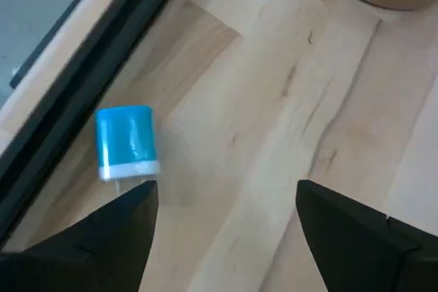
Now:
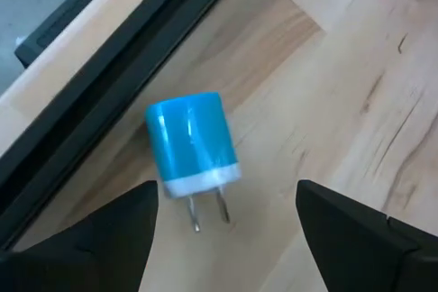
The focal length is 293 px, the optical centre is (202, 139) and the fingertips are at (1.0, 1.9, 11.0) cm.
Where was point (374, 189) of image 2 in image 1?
[300, 158]
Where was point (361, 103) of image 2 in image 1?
[280, 90]
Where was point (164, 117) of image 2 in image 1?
[105, 122]
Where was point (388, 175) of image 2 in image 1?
[311, 145]
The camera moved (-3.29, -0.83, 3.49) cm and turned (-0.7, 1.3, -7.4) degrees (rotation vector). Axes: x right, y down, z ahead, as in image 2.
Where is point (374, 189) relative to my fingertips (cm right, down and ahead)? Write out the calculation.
Match in image 1: (300, 158)
Lens distortion: small
Without the rotation = (300, 158) rotated by (0.7, -1.3, 7.4) degrees = (290, 166)
Shift in x = 290 - 374 = -84 px
Pixels from centre = 290 - 202 = 88 px
Depth = (focal length × move right - pixels from centre × move ahead) / shift = (293 × (-3.29) - 88 × 3.49) / (-84) = (-963.97 - 307.12) / (-84) = -1271.09 / (-84) = 15.1 cm
Right of the camera = (x - centre x) × depth / focal length = (374 - 202) × 15.1 / 293 = 8.9 cm
Down from the camera = (y - centre y) × depth / focal length = (189 - 139) × 15.1 / 293 = 2.6 cm
Offset = (right, down, depth) - fingertips = (8.9, 2.6, 15.1) - (1.0, 1.9, 11.0) = (7.9, 0.7, 4.1) cm
If I closed now, would that point be between the fingertips? no
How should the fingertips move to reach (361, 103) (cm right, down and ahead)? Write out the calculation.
Match in image 1: (280, 90)
Lens distortion: small
Without the rotation = (280, 90) rotated by (0.7, -1.3, 7.4) degrees = (279, 97)
Shift in x = 279 - 361 = -82 px
Pixels from centre = 279 - 202 = 77 px
Depth = (focal length × move right - pixels from centre × move ahead) / shift = (293 × (-3.29) - 77 × 3.49) / (-82) = (-963.97 - 268.73) / (-82) = -1232.7 / (-82) = 15.0 cm
Right of the camera = (x - centre x) × depth / focal length = (361 - 202) × 15.0 / 293 = 8.1 cm
Down from the camera = (y - centre y) × depth / focal length = (103 - 139) × 15.0 / 293 = -1.8 cm
Offset = (right, down, depth) - fingertips = (8.1, -1.8, 15.0) - (1.0, 1.9, 11.0) = (7.1, -3.7, 4.0) cm
If I closed now, would that point be between the fingertips? no
